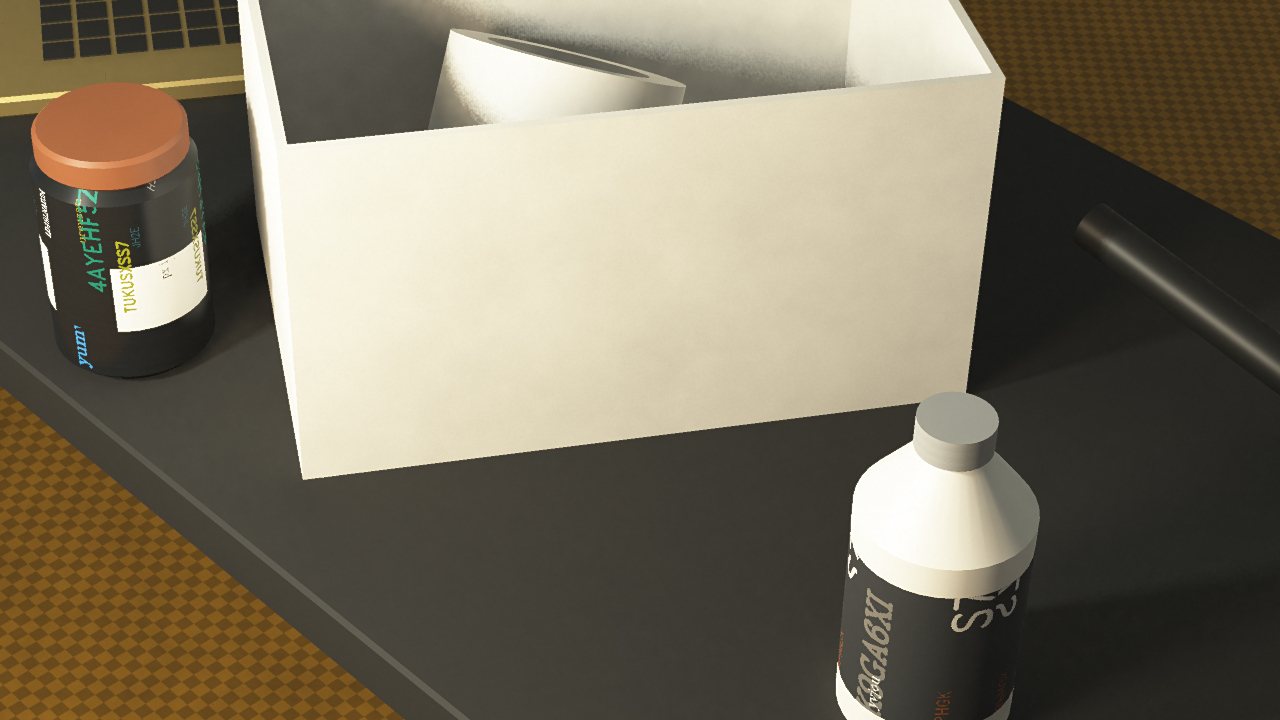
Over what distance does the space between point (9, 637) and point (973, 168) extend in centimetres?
109.5

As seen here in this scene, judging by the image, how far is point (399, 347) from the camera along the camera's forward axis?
42.93 inches

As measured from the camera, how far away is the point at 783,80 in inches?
50.70

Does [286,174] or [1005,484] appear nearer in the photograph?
[1005,484]

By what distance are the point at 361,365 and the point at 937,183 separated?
255 mm

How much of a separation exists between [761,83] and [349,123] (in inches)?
8.05

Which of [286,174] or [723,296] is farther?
[723,296]

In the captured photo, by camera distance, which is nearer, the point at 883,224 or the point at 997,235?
the point at 883,224

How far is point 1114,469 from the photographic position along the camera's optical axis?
3.739 feet

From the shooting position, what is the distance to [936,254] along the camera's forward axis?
1.122m

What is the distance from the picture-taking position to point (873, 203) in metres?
1.097

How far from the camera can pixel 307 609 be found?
1.074 metres

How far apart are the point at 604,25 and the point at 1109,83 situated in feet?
4.729

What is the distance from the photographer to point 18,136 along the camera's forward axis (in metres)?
1.327

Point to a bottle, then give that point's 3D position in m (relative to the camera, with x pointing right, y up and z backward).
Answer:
(937,573), at (0.108, -0.078, -0.944)

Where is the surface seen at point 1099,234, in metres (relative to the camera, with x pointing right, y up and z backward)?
(0.205, 0.056, -1.159)

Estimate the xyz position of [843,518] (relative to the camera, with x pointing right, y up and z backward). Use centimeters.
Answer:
(8.7, -6.8, -111.1)

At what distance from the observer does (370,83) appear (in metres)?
1.238
